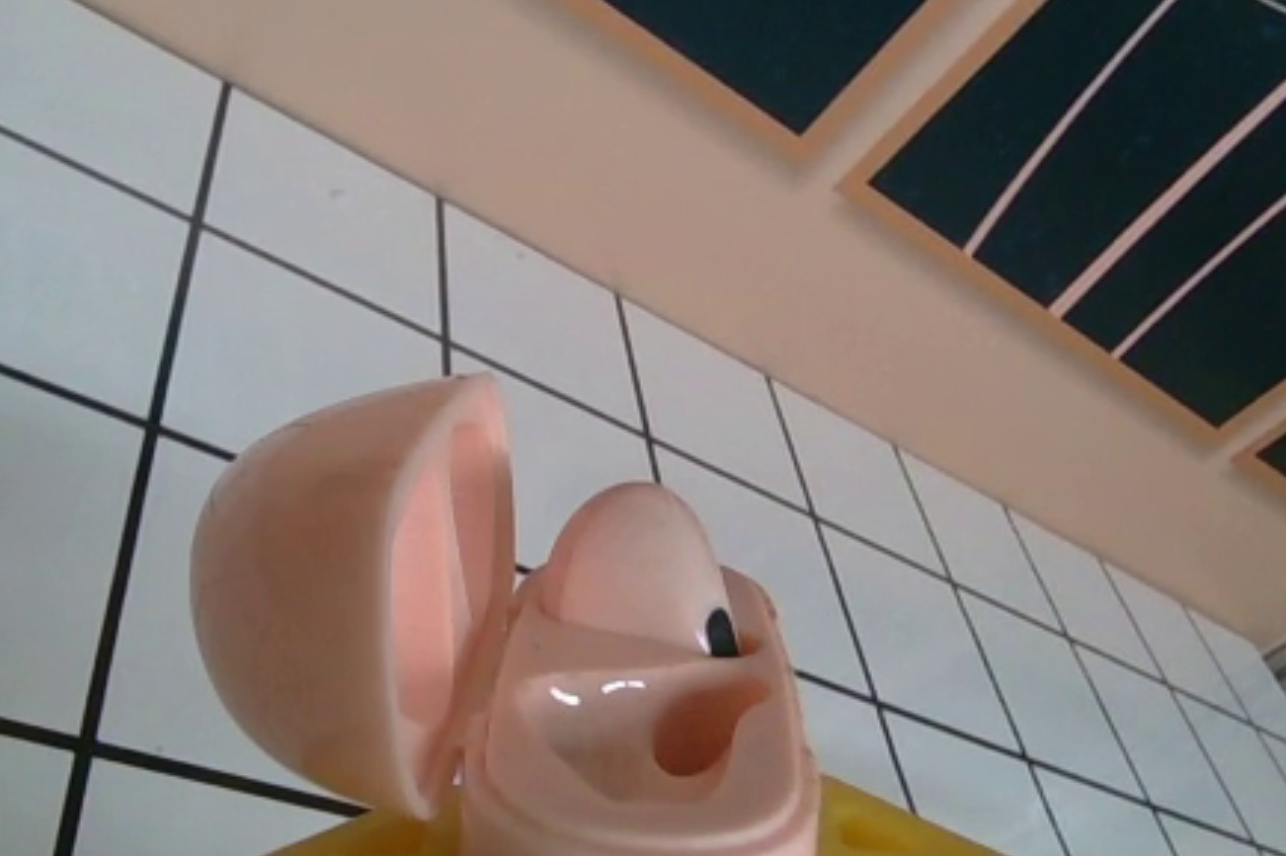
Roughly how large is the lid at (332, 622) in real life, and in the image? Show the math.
Real span ≈ 2.7 cm
Edge pixels: (287, 764), (409, 386)
Span in the image = √((409 − 287)² + (764 − 386)²) = 397 px
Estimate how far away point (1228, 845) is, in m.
0.595
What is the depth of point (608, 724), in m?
0.076
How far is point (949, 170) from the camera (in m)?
0.539
